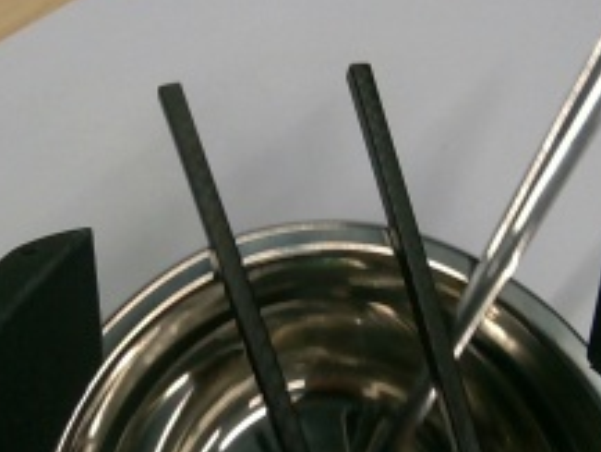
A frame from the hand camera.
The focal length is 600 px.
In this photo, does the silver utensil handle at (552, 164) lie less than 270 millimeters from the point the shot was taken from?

yep

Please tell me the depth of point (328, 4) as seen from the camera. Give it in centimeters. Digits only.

25.7

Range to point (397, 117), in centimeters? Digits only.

23.3

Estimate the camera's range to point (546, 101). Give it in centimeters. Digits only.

24.8

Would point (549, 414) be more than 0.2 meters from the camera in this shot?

nope

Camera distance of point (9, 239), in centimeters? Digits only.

19.1

